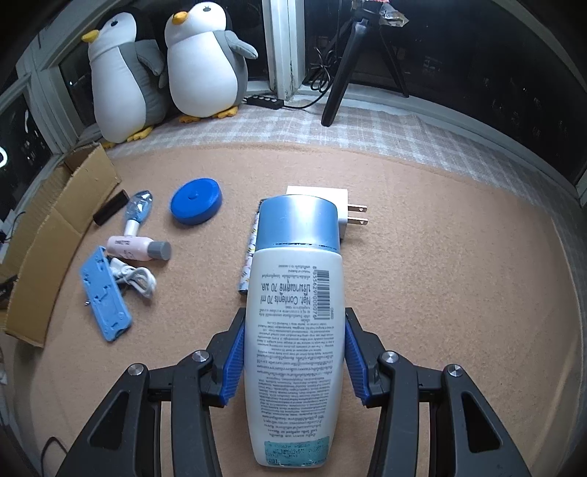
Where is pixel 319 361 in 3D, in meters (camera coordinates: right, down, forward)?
(0.011, 0.045, 0.088)

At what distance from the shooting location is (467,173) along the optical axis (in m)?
0.222

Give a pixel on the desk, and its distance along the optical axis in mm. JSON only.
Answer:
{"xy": [459, 293], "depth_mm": 145}

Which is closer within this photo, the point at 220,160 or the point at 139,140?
the point at 220,160

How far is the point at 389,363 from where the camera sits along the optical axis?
7.0 centimetres

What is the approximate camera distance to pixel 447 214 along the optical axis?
184mm

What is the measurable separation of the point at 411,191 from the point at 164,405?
277mm

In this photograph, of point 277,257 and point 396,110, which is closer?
point 277,257

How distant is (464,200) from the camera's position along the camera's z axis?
193 millimetres

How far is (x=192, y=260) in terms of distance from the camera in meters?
0.167

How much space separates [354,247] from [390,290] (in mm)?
43

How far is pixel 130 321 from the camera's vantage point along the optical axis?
13.7 cm

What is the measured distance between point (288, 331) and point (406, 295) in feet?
0.331

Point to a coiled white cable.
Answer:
(137, 279)

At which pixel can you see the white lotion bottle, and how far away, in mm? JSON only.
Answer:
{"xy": [293, 330], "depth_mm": 90}

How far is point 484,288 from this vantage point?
0.145 meters

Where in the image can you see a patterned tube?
(249, 254)

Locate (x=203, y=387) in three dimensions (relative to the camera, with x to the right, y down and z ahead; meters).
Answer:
(-0.031, 0.045, 0.063)

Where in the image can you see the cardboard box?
[55, 235]

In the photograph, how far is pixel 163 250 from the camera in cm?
15.8

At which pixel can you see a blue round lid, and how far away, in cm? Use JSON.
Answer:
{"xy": [195, 201], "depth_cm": 18.2}

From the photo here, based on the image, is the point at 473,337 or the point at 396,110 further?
the point at 396,110

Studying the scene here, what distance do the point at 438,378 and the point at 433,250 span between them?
129mm
